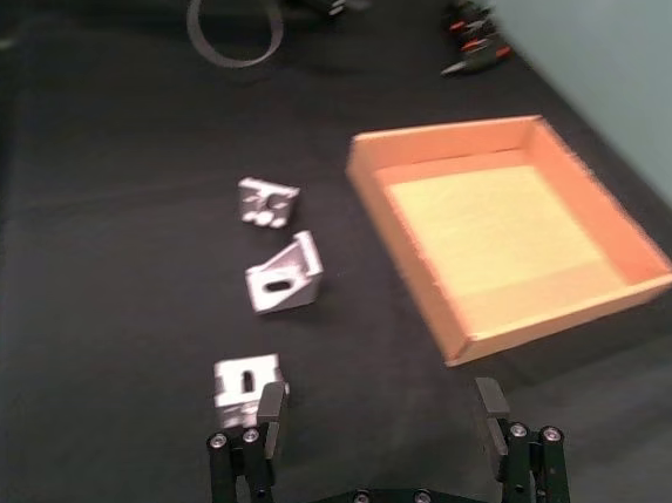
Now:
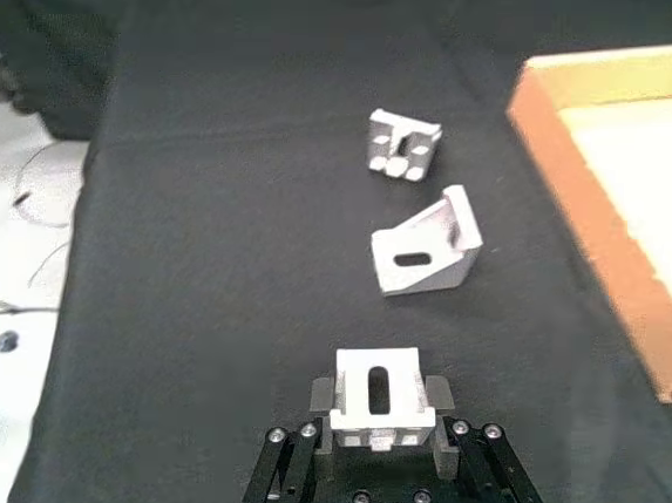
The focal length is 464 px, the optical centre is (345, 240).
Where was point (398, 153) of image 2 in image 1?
[265, 207]
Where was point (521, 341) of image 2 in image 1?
[357, 337]
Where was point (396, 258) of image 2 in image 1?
[266, 286]
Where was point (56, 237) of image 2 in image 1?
out of view
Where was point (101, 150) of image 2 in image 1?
[10, 218]
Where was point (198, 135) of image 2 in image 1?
[101, 199]
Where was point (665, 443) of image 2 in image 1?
[449, 392]
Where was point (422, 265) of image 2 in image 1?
[284, 290]
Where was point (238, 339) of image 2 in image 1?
[147, 357]
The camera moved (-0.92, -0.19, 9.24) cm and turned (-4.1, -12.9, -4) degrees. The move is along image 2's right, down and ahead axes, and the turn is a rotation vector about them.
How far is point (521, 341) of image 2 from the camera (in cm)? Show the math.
Match in image 1: (357, 337)
Lens distortion: small
With the camera's turn undone = (357, 337) rotated by (4.1, 12.9, 4) degrees = (457, 309)
Shift in x = 457 − 521 = -64 px
Pixels from centre = 457 − 345 = 112 px
Depth = (focal length × move right − pixels from centre × move ahead) ÷ shift = (464 × (-0.92) − 112 × 9.24) ÷ (-64) = (-426.88 − 1034.88) ÷ (-64) = -1461.76 ÷ (-64) = 22.8 cm
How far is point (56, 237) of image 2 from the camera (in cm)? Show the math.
Match in image 1: out of view, so can't triangulate
Depth ≈ 103.8 cm
